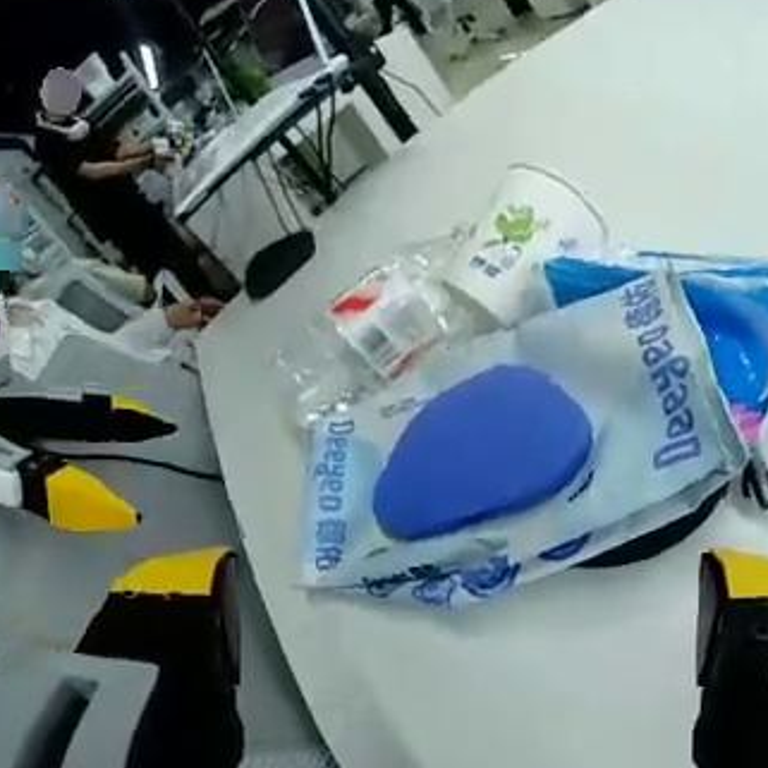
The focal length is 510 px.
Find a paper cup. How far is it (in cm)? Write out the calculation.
Pixel: (539, 216)
Edge pixels: (470, 306), (571, 188)
Size in the image = √((571 − 470)² + (306 − 188)²) = 155 px
Actual size ≈ 8.4 cm
Distance from the camera = focal length × actual size / size in the image = 510 × 8.4 / 155 = 27.6 cm
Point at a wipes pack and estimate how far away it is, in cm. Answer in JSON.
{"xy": [539, 477], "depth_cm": 17.8}
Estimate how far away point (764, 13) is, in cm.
42.9
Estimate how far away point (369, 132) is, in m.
1.953
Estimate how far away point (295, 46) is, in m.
0.555
